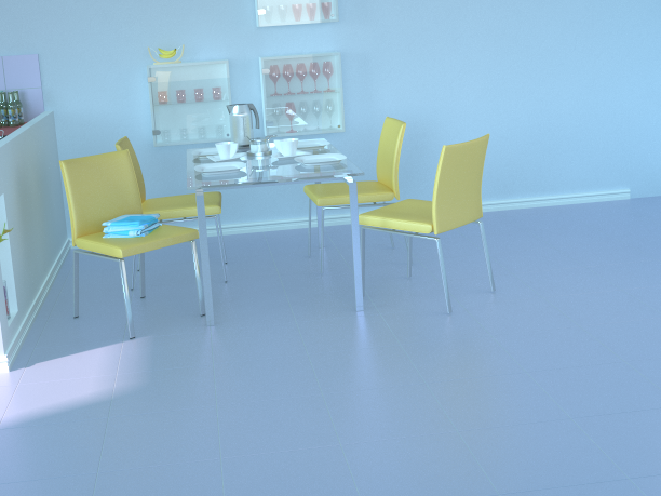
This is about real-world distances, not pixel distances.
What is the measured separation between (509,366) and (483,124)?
2.60 m

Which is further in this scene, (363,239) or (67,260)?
(67,260)

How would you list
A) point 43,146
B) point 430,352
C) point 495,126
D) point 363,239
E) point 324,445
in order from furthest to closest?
point 495,126 → point 43,146 → point 363,239 → point 430,352 → point 324,445

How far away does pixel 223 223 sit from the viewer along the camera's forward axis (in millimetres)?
5608

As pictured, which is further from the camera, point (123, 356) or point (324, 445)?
point (123, 356)

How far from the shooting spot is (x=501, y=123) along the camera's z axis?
5717 mm

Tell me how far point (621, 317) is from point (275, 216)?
2.39m

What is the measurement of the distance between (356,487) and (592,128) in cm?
379

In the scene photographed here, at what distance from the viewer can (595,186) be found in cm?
590

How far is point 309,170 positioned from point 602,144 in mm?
2489

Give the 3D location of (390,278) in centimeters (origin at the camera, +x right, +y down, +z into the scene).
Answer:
(28, 14, 454)

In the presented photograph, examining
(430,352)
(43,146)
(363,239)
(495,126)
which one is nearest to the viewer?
(430,352)

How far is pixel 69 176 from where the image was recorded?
4050 millimetres

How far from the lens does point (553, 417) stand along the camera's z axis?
296 centimetres

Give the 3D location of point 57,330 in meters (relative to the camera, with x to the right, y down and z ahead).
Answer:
(-1.16, 0.35, 4.06)

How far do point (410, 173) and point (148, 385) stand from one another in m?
2.73

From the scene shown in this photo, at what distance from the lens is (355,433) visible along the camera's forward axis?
293 cm

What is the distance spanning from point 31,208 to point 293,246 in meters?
1.46

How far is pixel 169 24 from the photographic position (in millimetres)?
5298

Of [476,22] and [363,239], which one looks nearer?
[363,239]

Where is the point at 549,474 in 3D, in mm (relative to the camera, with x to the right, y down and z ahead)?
(584, 605, 2623)

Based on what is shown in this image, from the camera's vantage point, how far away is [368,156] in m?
5.65

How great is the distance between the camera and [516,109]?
5.71 meters
